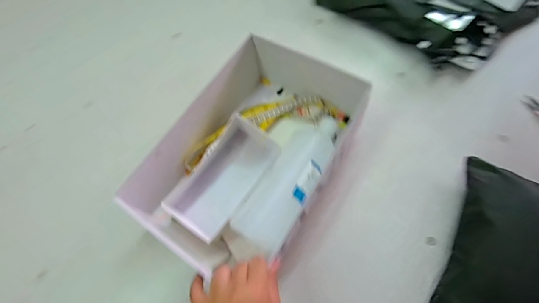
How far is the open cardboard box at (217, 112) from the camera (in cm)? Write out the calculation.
Endpoints: (327, 63), (168, 248)
True size ≈ 40.6 cm
Apparent size = √((327 - 168)² + (248 - 63)²) = 244 px
Focal length ≈ 290 px
Distance from the camera = focal length · true size / apparent size = 290 · 40.6 / 244 = 48.3 cm
